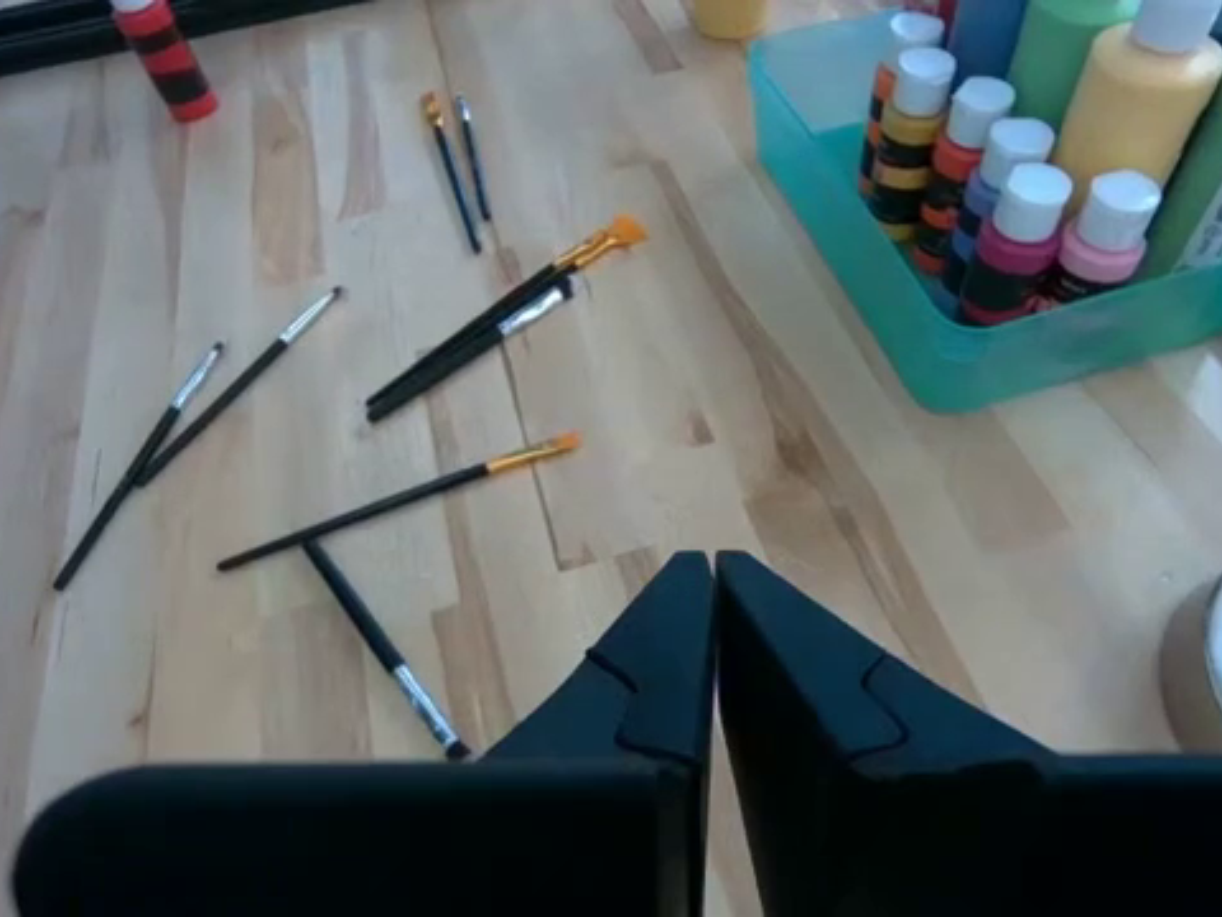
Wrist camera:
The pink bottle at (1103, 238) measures 1.2 in across.
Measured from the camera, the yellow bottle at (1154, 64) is 12.4 in away.
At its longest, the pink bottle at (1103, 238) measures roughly 2.0 in.
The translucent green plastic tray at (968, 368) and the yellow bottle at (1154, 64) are 5.3 in apart.
